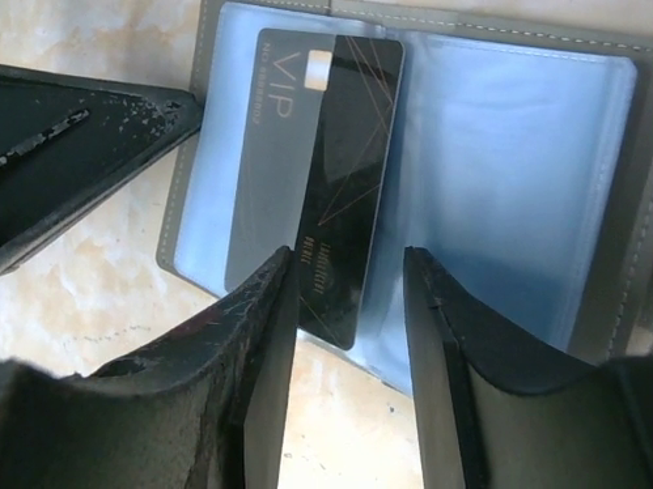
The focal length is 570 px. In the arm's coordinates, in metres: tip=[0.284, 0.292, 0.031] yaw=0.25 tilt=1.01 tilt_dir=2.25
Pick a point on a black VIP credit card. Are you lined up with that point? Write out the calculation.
Black VIP credit card: pixel (325, 86)
Spot straight below the gripper: (370, 253)
Offset right in the image ≈ -0.014 m
Offset up in the image ≈ 0.047 m
Image right, in the arm's axes = (cos(yaw), sin(yaw)) = (cos(0.25), sin(0.25)) = (0.969, 0.247)
Image up, in the arm's axes = (-sin(yaw), cos(yaw)) = (-0.247, 0.969)
Move = offset right · image right + offset up · image up = -0.014 · (0.969, 0.247) + 0.047 · (-0.247, 0.969) = (-0.025, 0.042) m
Goal = tip + move = (0.284, 0.292) + (-0.025, 0.042) = (0.259, 0.334) m
Distance to move = √((-0.025)² + 0.042²) = 0.049 m
Lined up (within 0.02 m)? 0.049 ≥ 0.02, so no
